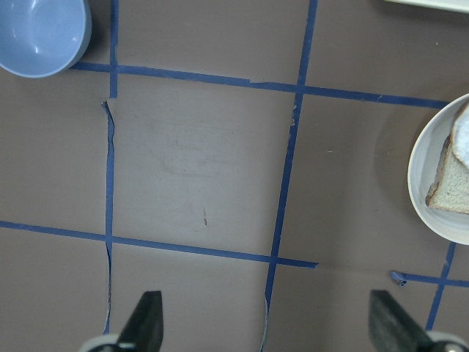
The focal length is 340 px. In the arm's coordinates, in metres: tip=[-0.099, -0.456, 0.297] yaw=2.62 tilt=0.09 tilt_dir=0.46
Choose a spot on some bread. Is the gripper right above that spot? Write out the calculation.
Bread: pixel (448, 193)
Where the gripper would land: (258, 177)
Offset right in the picture ≈ 0.239 m
Offset up in the picture ≈ -0.020 m
Picture right, in the arm's axes = (cos(yaw), sin(yaw)) = (cos(2.62), sin(2.62)) = (-0.867, 0.498)
Picture up, in the arm's axes = (-sin(yaw), cos(yaw)) = (-0.498, -0.867)
Move = offset right · picture right + offset up · picture up = 0.239 · (-0.867, 0.498) + (-0.020) · (-0.498, -0.867) = (-0.197, 0.136) m
Goal = tip + move = (-0.099, -0.456) + (-0.197, 0.136) = (-0.296, -0.320) m
Length of the move = √((-0.197)² + 0.136²) = 0.239 m
Lined up (within 0.02 m)? 0.239 ≥ 0.02, so no
